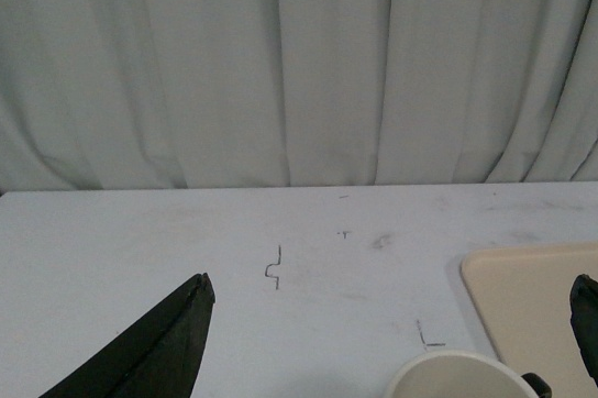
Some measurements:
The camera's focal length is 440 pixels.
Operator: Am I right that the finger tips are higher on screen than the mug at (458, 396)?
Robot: yes
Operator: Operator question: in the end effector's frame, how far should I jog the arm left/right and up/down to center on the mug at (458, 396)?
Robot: right: 2.8 in; down: 8.1 in
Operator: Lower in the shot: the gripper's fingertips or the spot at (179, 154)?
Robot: the gripper's fingertips
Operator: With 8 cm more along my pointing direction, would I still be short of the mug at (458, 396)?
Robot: yes
